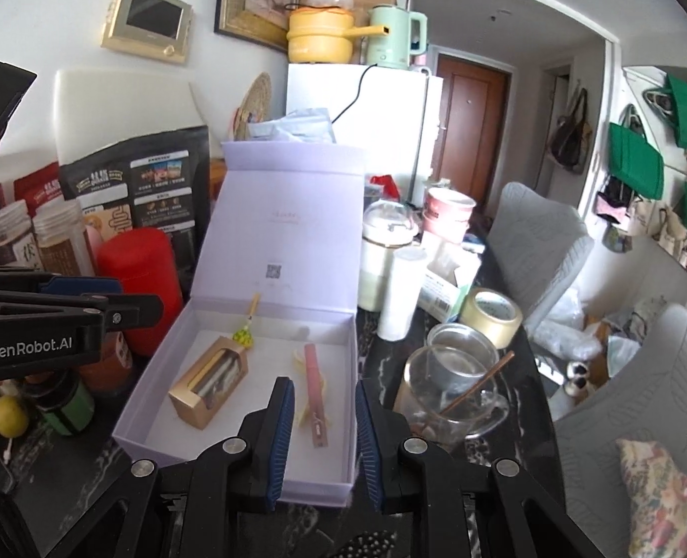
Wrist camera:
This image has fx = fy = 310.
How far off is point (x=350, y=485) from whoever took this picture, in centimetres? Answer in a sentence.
In this image, the depth of point (x=350, y=485) is roughly 19.9 centimetres.
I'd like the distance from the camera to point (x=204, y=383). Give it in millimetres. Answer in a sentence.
Along the camera's viewing axis, point (x=204, y=383) is 278 millimetres out.
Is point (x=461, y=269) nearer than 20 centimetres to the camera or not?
no
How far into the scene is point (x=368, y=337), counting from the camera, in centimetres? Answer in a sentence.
In this image, the depth of point (x=368, y=337) is roughly 43.5 centimetres.
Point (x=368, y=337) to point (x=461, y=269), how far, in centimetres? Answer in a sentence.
Between point (x=368, y=337) and point (x=461, y=269), the distance is 17.7 centimetres.
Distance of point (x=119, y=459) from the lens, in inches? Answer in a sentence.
The camera sees point (x=119, y=459) at a depth of 8.5 inches.
